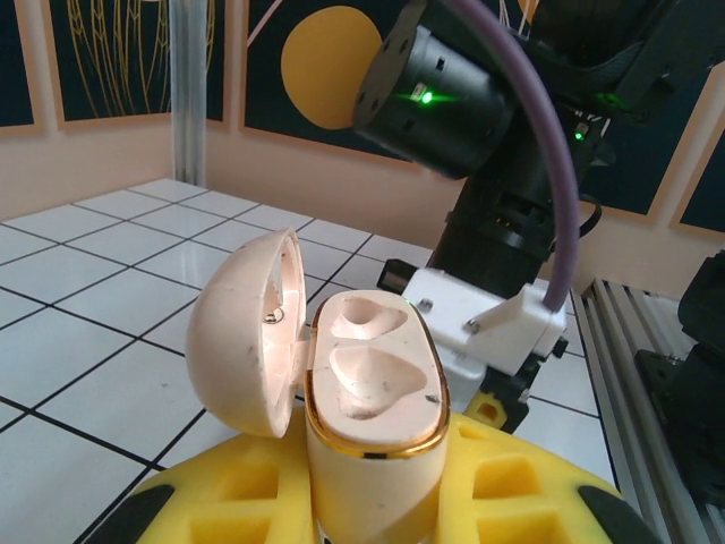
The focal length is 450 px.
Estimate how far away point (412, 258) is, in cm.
64.6
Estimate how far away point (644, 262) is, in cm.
66.3
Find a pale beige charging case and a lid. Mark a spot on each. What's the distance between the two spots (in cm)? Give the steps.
Pale beige charging case: at (368, 371), depth ≈ 7.6 cm
Lid: at (247, 316), depth ≈ 6.1 cm
Offset across the image ≈ 2.0 cm
Depth offset = 7.6 - 6.1 = 1.5 cm
Total distance = √(offset across the image² + depth offset²) = √(2.0² + 1.5²) = 2.5 cm
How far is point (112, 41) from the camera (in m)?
0.629
